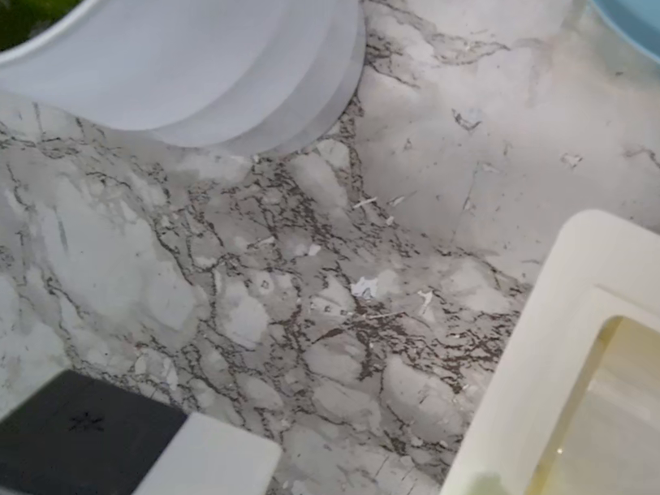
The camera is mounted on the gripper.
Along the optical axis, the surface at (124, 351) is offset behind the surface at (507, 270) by 9 cm.
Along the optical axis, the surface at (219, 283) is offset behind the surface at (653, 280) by 17 cm.
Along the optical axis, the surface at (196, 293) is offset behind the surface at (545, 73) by 7 cm.
